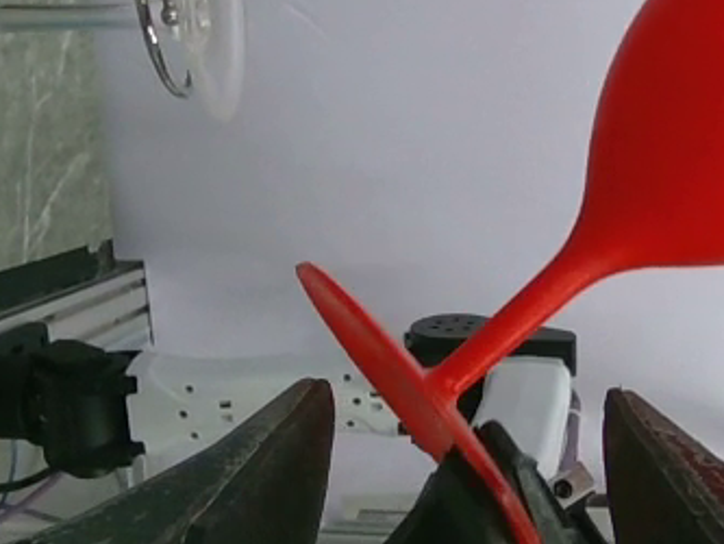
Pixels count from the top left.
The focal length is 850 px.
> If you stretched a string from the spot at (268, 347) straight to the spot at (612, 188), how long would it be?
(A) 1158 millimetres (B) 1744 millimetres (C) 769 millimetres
(C) 769 millimetres
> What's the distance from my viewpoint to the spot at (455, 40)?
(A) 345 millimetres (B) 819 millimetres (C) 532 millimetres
(B) 819 millimetres
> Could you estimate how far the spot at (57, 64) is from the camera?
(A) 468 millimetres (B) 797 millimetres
(B) 797 millimetres
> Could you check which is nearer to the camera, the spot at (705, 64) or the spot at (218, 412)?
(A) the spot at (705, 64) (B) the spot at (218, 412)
(A) the spot at (705, 64)
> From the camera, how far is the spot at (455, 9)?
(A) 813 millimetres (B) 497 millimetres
(A) 813 millimetres
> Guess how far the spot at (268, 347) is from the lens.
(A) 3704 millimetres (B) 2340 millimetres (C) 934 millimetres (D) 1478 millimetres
(C) 934 millimetres
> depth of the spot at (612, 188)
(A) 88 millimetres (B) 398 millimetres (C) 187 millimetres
(C) 187 millimetres
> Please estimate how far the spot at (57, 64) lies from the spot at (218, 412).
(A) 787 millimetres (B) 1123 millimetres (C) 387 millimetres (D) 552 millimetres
(C) 387 millimetres
